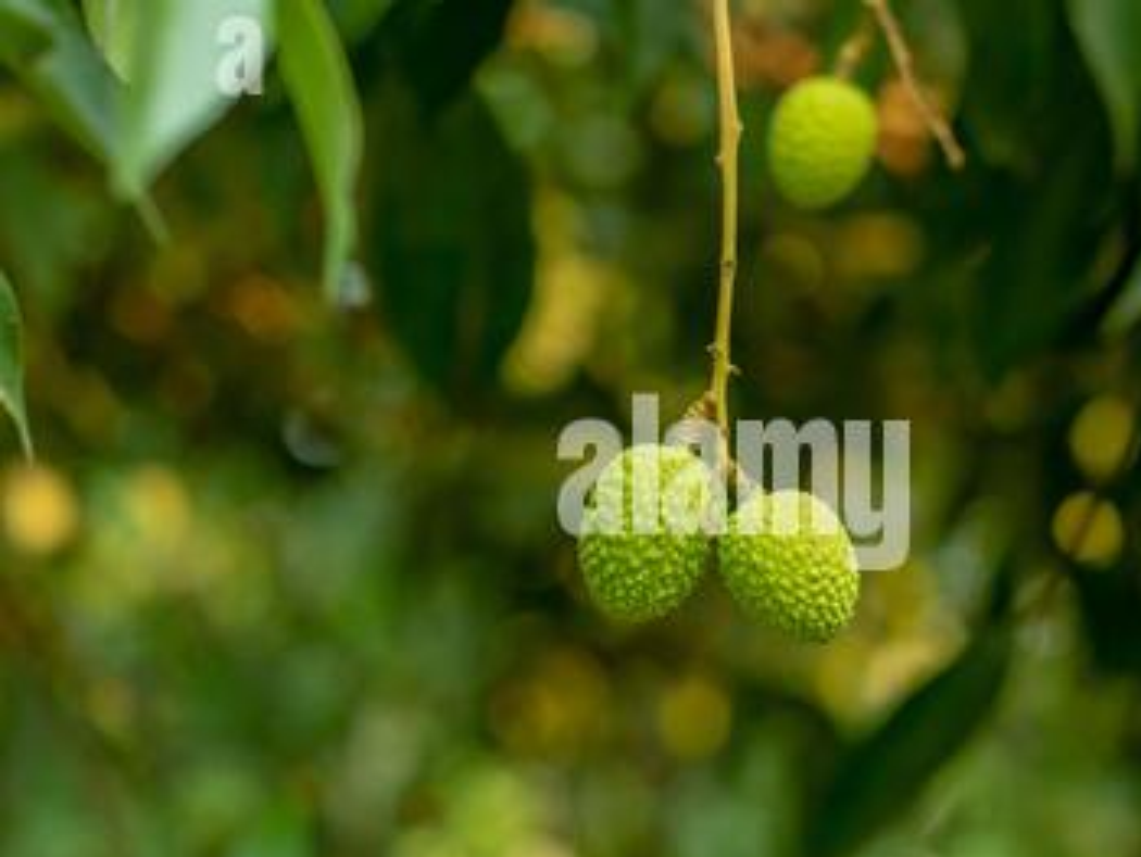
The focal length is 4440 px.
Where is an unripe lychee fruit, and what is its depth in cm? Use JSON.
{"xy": [647, 532], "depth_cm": 72.4}
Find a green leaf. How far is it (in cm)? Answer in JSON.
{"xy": [451, 239], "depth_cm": 90.6}
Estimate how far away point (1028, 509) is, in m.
1.055
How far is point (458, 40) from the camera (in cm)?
83.0
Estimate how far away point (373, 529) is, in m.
1.231
